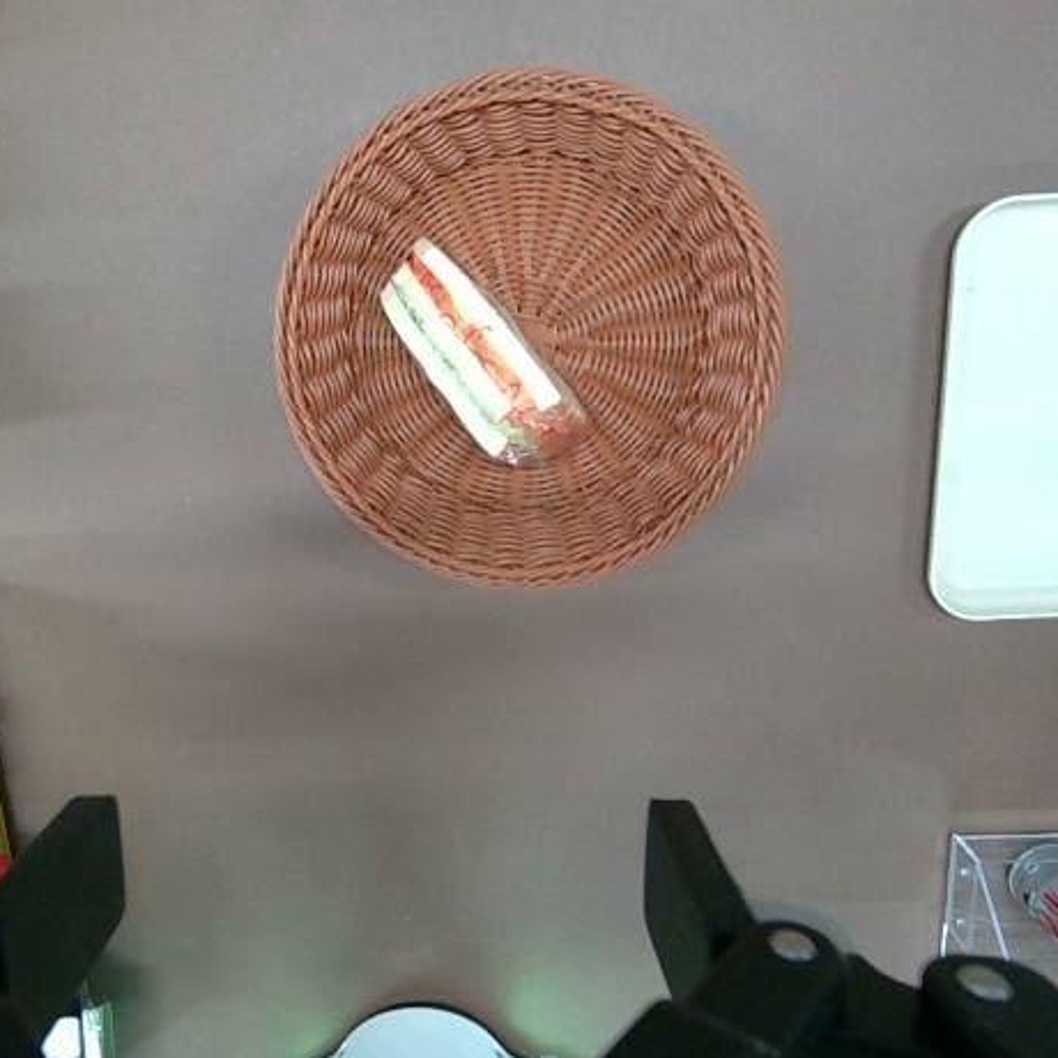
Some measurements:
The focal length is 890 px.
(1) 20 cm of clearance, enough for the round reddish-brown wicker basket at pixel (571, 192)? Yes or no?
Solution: no
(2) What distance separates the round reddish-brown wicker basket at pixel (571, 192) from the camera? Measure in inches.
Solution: Around 20.8 in.
